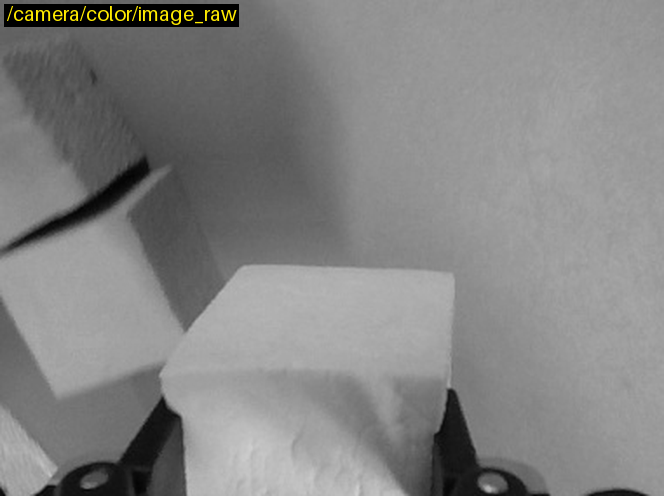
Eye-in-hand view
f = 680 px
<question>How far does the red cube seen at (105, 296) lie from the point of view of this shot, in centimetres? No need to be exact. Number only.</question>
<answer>25</answer>
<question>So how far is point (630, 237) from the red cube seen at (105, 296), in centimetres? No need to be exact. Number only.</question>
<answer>22</answer>
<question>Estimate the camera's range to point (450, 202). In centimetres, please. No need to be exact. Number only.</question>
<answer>29</answer>
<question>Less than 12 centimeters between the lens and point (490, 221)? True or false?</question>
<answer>False.</answer>
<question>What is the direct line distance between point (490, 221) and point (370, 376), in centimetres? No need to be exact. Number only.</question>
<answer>17</answer>
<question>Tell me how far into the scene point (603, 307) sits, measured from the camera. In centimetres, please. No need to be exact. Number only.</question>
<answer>30</answer>
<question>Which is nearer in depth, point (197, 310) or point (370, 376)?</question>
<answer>point (370, 376)</answer>
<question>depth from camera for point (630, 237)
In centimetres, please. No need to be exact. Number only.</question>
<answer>29</answer>
